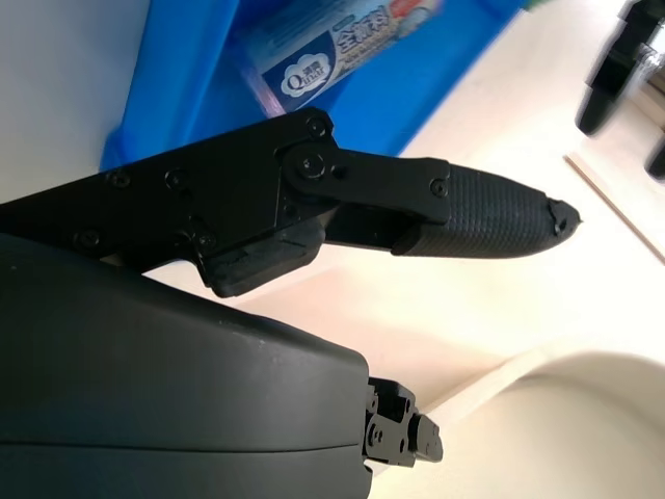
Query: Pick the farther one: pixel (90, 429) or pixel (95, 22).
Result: pixel (95, 22)
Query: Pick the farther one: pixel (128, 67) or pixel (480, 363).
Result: pixel (480, 363)
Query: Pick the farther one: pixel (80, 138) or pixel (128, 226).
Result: pixel (80, 138)
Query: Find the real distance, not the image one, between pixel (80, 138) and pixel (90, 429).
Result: around 9.2 inches
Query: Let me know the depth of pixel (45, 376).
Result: around 2.0 inches
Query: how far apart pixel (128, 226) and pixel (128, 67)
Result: around 7.5 inches
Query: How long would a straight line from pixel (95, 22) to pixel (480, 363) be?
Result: around 22.4 inches
